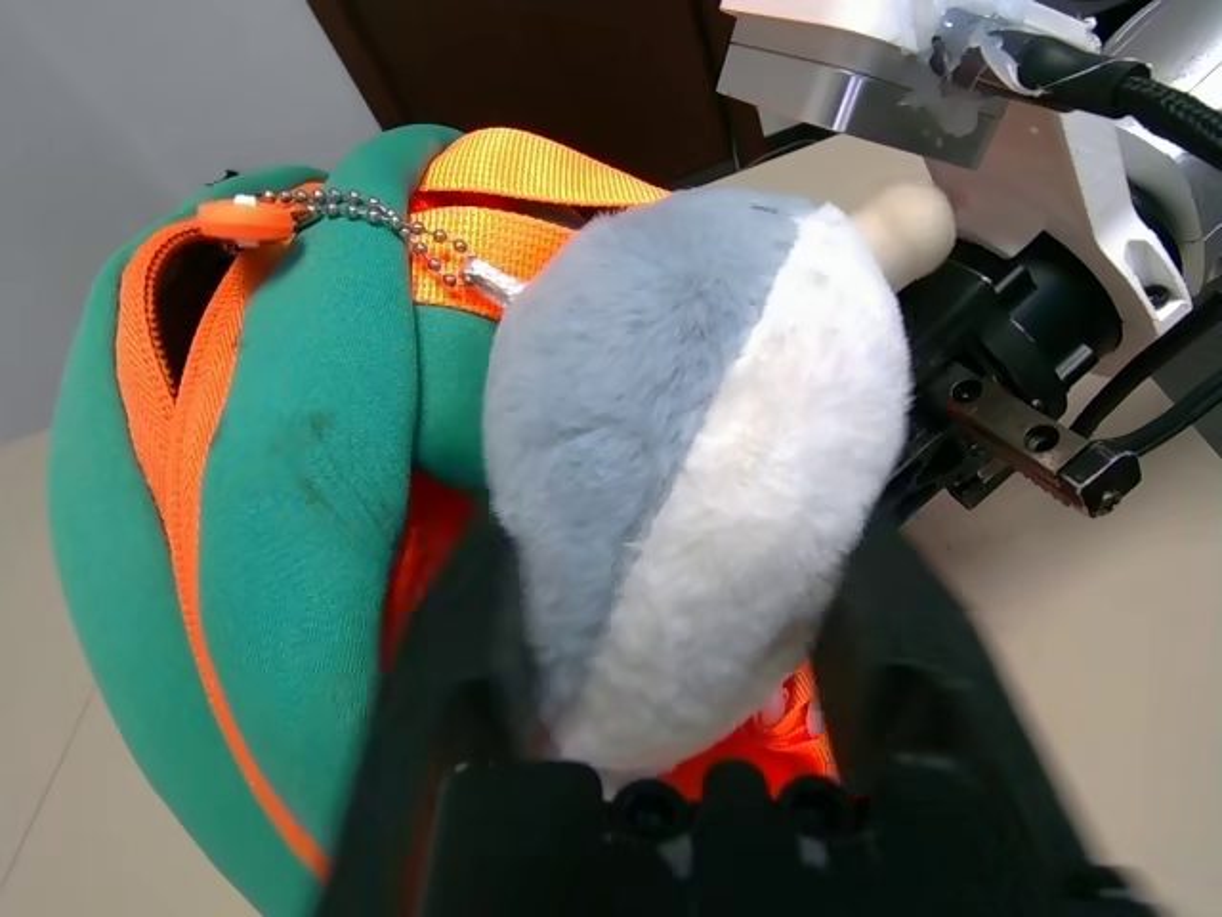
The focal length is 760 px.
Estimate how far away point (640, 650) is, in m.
0.093
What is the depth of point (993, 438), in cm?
15.1
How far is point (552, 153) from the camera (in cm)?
15.1
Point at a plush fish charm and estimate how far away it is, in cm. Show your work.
Location: (707, 459)
Endpoints: (484, 417), (869, 513)
Apparent size = √((869 − 484)² + (513 − 417)²) = 397 px
Real size ≈ 5.1 cm
Distance from the camera = focal length × real size / apparent size = 760 × 5.1 / 397 = 9.8 cm
